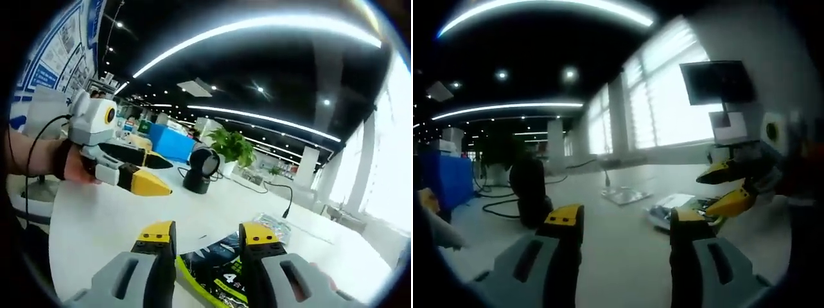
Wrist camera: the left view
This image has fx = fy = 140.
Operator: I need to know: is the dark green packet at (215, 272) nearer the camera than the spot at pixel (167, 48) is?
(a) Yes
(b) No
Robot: a
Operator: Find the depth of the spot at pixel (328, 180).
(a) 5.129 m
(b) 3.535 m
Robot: b
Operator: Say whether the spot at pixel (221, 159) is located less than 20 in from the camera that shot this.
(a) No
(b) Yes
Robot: a
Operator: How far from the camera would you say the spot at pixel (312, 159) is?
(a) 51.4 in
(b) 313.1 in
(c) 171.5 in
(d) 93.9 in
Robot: c
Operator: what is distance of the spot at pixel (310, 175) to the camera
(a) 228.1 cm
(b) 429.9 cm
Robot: b
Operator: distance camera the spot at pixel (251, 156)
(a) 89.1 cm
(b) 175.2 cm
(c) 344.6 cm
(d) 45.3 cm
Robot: a
